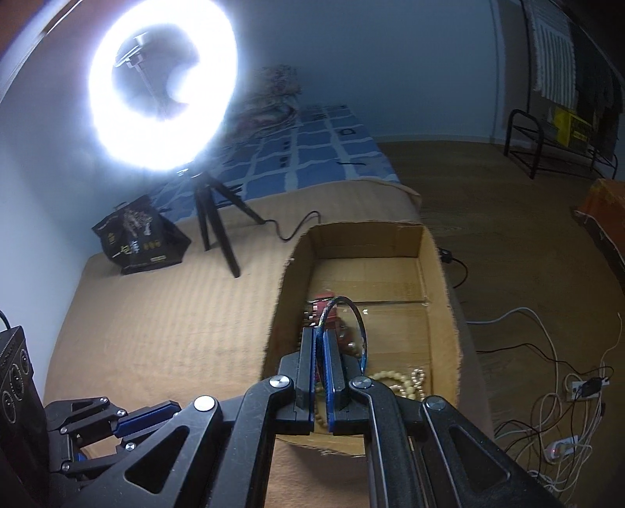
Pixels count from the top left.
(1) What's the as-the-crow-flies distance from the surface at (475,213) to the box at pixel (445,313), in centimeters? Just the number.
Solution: 89.7
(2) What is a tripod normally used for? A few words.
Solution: Holding equipment steady
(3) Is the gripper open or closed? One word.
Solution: Closed
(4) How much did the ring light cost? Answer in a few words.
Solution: Can't tell from the photo
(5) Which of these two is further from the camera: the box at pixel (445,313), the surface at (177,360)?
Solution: surface at (177,360)
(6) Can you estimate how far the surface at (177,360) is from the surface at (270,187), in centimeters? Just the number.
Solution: 46.8
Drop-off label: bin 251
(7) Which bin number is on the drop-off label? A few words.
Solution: Bin 251
